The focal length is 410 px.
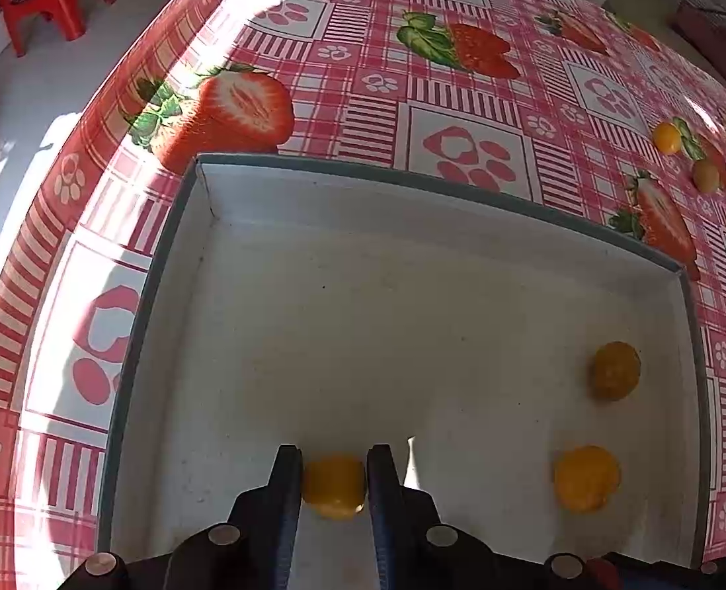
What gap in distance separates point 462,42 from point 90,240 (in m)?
0.262

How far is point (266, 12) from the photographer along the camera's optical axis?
8.77 inches

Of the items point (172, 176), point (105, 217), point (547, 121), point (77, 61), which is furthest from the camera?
point (77, 61)

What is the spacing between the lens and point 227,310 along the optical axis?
139mm

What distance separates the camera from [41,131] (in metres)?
0.880

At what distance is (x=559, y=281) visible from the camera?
164mm

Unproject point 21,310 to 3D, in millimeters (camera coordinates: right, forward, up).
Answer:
(-105, 94, 0)

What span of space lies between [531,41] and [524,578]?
0.353 meters

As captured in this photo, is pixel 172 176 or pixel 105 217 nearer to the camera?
pixel 105 217

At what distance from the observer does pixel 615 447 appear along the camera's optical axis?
0.137 m

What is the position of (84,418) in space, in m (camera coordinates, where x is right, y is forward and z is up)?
(-0.093, 0.109, -0.039)

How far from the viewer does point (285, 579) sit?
0.233 feet

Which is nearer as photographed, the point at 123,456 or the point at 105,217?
the point at 123,456

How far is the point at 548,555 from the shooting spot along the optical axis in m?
0.117

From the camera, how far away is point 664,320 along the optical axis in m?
0.150

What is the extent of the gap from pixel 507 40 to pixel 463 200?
220 mm

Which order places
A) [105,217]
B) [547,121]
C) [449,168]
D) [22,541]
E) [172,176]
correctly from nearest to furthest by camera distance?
1. [22,541]
2. [105,217]
3. [172,176]
4. [449,168]
5. [547,121]

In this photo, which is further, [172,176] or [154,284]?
[172,176]

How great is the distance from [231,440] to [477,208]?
0.381 ft

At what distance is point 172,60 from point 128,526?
197 millimetres

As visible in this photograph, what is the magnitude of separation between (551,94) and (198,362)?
0.874 ft

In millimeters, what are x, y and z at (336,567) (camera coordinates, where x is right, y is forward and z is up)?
(-7, 108, -85)

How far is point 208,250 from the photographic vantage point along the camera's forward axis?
148mm
